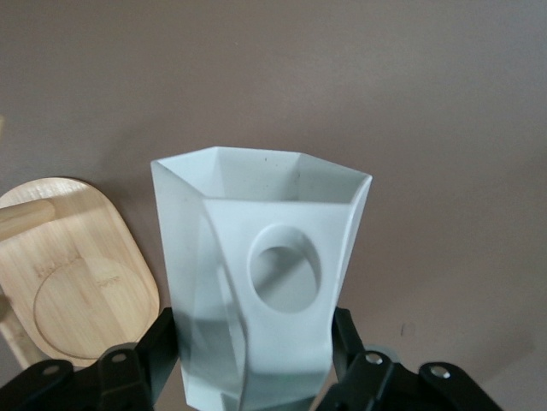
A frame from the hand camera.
the cup @ (257, 292) observed depth (m):
0.13
depth at point (398, 179) (m):
0.47
point (74, 58) depth (m):
0.34
camera-to-point (223, 372) distance (m):
0.15
point (132, 78) camera distance (m):
0.36
depth order point (320, 284) vs point (447, 88) - farther:
point (447, 88)
camera depth of point (491, 48) (m):
0.49
measured distance point (491, 48) to the cup @ (257, 292) (m):
0.55
